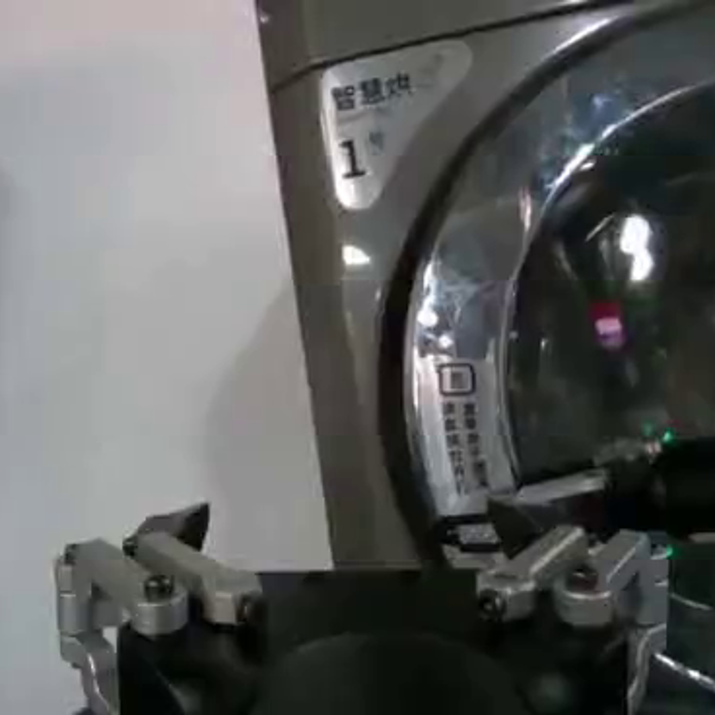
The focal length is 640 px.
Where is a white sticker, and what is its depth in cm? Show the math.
Location: (383, 92)
Edge pixels: (326, 70), (415, 133)
Apparent size = sqrt((415 - 326)**2 + (133 - 70)**2) = 109 px
True size ~ 9.1 cm
Distance from the camera = focal length * true size / apparent size = 640 * 9.1 / 109 = 53.4 cm
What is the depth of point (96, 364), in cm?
131.4
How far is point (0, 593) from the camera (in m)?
1.28
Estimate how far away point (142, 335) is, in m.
1.31
